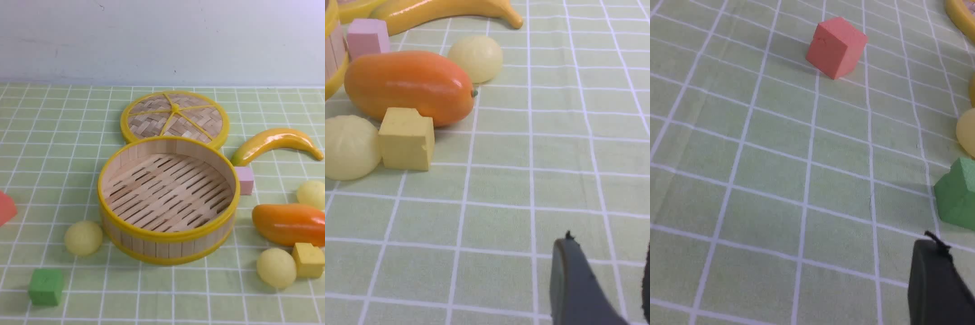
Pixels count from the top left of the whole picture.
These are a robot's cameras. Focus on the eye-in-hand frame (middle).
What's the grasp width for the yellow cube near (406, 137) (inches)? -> Something like 1.7 inches.
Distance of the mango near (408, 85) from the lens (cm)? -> 31.1 centimetres from the camera.
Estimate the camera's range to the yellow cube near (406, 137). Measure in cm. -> It's about 28.7 centimetres away.
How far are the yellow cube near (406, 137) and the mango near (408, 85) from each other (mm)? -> Just about 48 millimetres.
